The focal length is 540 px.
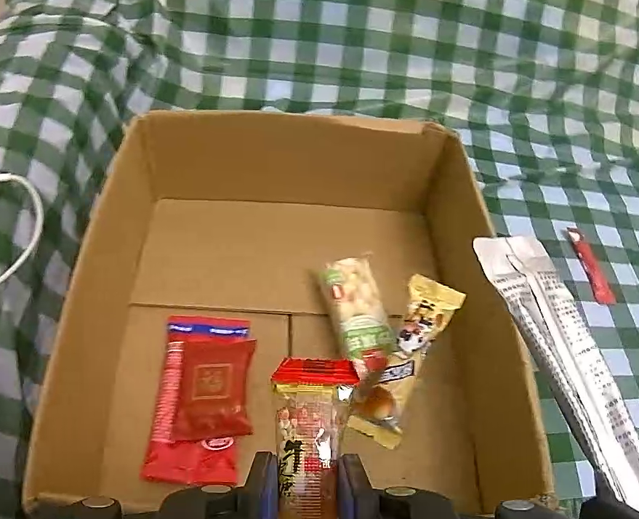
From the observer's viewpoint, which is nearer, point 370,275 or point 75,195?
point 370,275

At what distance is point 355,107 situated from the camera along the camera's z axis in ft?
2.23

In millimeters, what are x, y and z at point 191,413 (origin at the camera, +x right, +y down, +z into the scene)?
(-89, 105, 354)

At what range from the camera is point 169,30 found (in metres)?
0.66

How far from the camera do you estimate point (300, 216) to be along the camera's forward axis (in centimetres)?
52.4

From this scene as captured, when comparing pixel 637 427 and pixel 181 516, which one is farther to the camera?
pixel 637 427

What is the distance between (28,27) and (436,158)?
1.556 ft

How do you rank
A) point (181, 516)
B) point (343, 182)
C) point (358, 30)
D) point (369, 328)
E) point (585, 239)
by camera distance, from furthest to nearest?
point (358, 30) → point (585, 239) → point (343, 182) → point (369, 328) → point (181, 516)

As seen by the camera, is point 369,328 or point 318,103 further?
point 318,103

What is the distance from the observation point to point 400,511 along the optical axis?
9.4 centimetres

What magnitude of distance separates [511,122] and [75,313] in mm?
615

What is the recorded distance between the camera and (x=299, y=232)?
1.672 feet

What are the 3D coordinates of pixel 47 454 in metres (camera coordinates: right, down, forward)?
(-0.151, 0.104, 0.257)

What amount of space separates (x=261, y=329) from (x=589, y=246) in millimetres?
387

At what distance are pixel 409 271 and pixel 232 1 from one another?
44.6 cm

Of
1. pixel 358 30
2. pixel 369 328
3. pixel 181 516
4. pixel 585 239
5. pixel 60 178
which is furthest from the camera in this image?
pixel 358 30

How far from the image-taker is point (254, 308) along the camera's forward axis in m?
0.45

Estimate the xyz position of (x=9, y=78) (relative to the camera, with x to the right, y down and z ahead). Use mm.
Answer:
(-301, -189, 449)

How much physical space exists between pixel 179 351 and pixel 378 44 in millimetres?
508

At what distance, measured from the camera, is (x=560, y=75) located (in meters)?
0.70

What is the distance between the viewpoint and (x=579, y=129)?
0.70 m

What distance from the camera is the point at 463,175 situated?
0.44 m

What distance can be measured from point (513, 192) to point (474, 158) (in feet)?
0.23
